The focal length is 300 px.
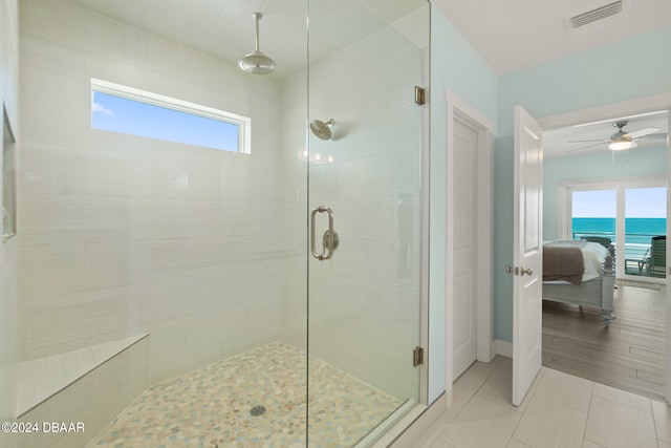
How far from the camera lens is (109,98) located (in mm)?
1619

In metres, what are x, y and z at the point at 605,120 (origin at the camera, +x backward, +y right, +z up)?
(-2.31, 2.09, 0.81)

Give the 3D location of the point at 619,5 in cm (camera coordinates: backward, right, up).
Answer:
(-184, 175, 135)

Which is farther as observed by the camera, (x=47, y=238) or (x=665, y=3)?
(x=665, y=3)

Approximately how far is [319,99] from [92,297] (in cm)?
166

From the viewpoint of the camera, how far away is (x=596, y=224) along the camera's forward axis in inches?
270

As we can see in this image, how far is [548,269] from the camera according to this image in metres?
4.03

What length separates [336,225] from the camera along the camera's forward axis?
160 centimetres

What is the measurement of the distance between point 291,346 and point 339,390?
2.47 feet

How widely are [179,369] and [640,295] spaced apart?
6.70 m

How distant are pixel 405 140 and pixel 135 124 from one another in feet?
5.24

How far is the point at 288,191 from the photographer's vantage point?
2217 millimetres

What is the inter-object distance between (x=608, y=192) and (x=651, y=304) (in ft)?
10.8

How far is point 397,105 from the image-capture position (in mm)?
1818

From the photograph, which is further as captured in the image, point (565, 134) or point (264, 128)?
point (565, 134)

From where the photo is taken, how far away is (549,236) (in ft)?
23.5

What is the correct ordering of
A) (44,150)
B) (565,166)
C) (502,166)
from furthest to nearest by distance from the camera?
(565,166) → (502,166) → (44,150)

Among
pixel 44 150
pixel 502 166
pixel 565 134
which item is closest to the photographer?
pixel 44 150

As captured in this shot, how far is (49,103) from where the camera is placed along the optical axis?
1.45 metres

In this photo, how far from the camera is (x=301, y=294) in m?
2.19

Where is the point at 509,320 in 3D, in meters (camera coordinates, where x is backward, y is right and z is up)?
(-2.71, 1.58, -0.88)

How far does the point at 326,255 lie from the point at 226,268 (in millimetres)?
952

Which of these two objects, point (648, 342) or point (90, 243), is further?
point (648, 342)
